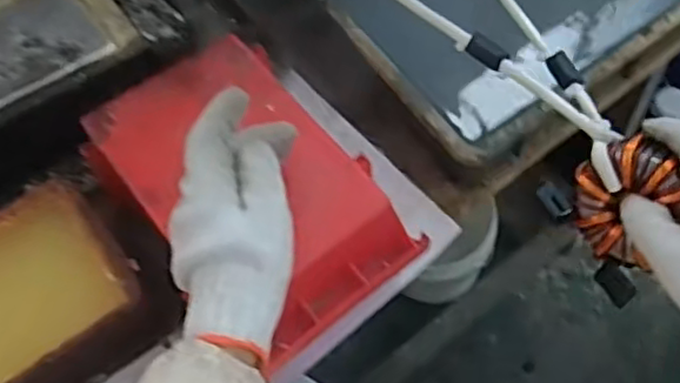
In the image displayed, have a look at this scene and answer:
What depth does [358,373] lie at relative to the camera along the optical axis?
1.259 meters

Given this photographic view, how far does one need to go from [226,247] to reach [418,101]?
0.251 m

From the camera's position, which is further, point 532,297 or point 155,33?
point 532,297

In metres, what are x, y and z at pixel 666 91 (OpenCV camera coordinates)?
(0.582, -0.177, 1.219)

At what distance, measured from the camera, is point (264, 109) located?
57.0 centimetres

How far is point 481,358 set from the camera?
1402mm

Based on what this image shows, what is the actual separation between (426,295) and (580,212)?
79.8 cm

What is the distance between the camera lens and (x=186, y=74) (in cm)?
60.0

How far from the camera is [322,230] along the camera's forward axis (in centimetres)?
52.5

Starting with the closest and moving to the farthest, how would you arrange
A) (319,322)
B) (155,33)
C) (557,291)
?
(319,322) → (155,33) → (557,291)

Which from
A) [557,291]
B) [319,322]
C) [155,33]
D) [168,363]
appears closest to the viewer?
[168,363]

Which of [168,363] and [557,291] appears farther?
[557,291]

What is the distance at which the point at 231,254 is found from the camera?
17.41 inches

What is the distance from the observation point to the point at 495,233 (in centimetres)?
130.6

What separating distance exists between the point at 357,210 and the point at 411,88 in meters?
0.159

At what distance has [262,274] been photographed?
17.45 inches

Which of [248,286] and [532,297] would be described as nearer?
[248,286]

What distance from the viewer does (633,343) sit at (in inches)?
53.70

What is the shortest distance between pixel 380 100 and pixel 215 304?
0.342 m

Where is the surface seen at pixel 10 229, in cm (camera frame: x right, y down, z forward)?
(-24.4, 2.6, 60.5)

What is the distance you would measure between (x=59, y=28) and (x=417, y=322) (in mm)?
805

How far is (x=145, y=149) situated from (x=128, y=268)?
0.286ft

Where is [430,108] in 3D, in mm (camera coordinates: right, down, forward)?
(79, -72, 621)
